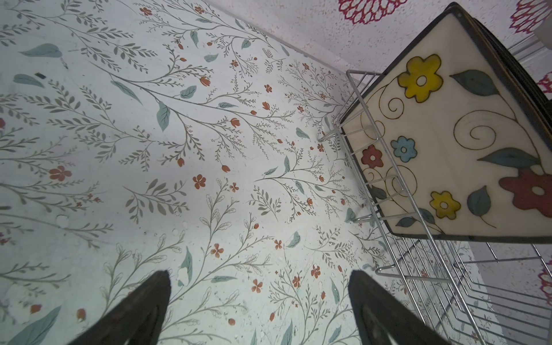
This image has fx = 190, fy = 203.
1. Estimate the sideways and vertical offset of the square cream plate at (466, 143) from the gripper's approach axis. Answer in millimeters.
Go 218 millimeters right and 22 millimeters up.
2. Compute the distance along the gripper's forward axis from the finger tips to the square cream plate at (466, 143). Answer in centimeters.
It's 12.8 centimeters.
